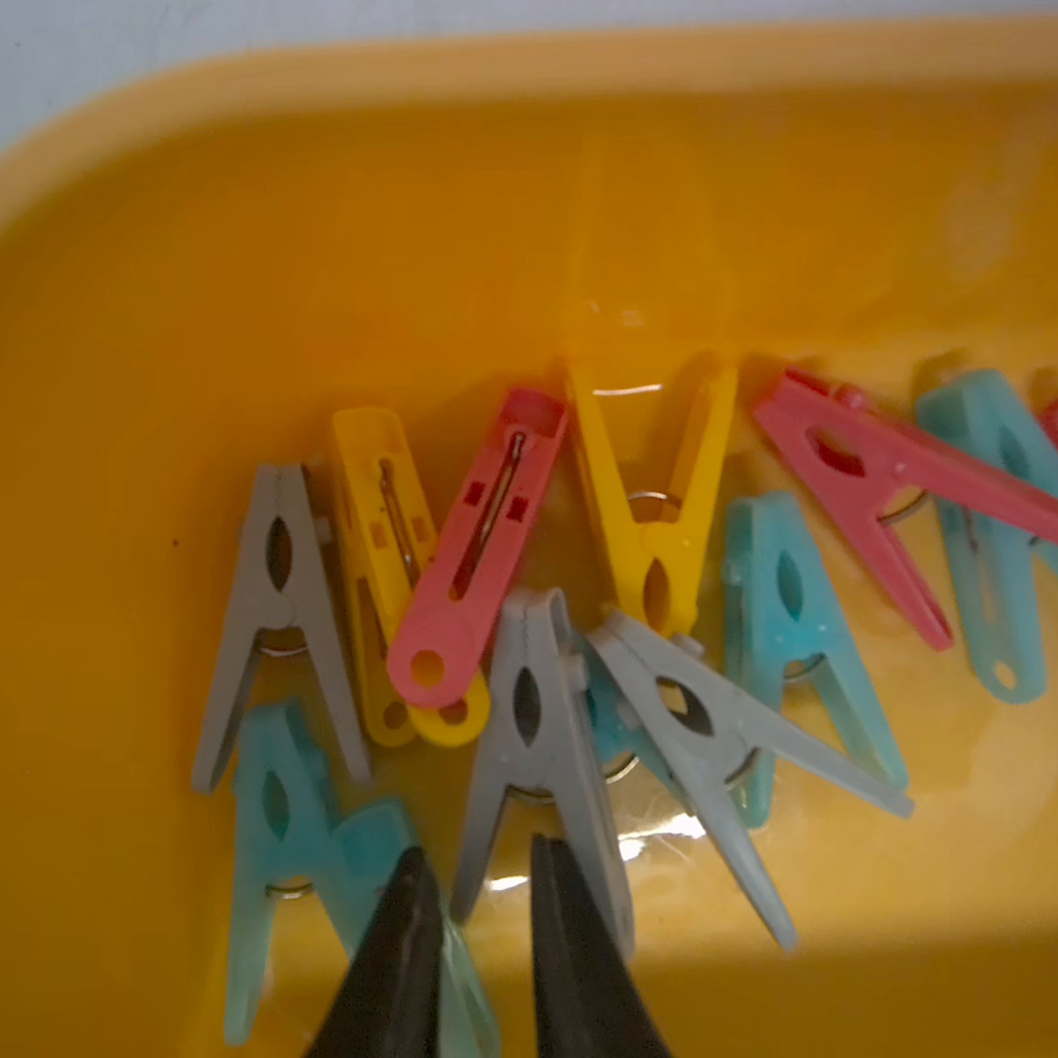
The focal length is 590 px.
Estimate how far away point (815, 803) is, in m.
0.116
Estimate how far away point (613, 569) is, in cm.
10.1
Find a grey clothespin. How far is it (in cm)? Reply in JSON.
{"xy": [279, 597], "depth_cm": 10.5}
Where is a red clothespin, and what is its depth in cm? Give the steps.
Pixel: (461, 589)
Endpoints: (413, 704), (548, 395)
Size in pixels = √((548 - 413)² + (704 - 395)²) = 337 px
True size ≈ 5.5 cm
Distance = focal length · true size / size in pixels = 590 · 5.5 / 337 = 9.6 cm
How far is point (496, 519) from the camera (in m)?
0.098
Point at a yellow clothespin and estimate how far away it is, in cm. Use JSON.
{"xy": [384, 526], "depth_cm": 9.7}
